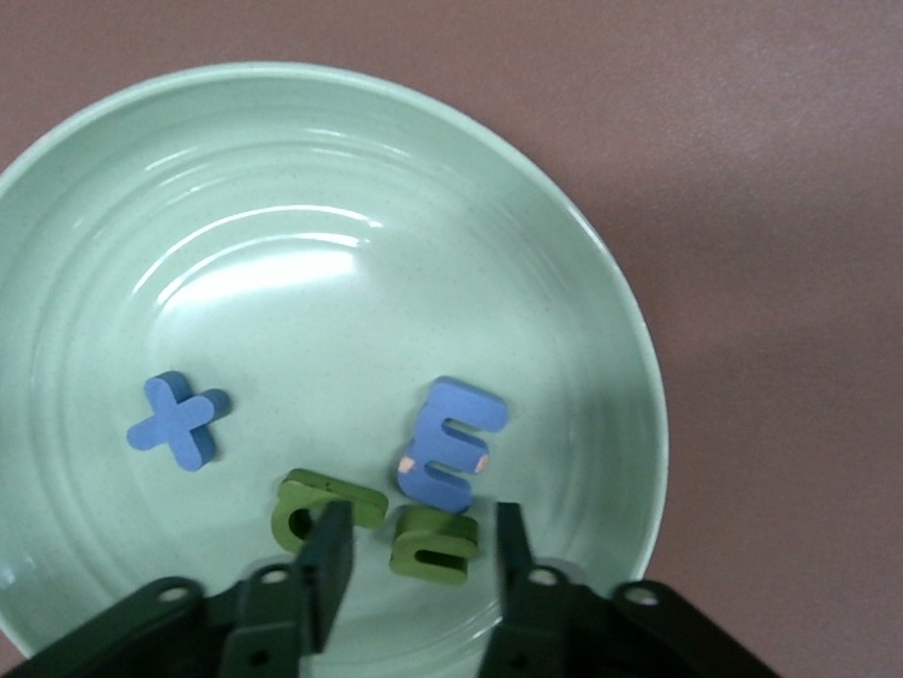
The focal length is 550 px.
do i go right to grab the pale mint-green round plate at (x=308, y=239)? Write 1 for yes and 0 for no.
0

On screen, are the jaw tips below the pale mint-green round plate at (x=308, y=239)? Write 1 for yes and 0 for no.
1

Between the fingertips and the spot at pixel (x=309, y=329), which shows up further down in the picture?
the fingertips

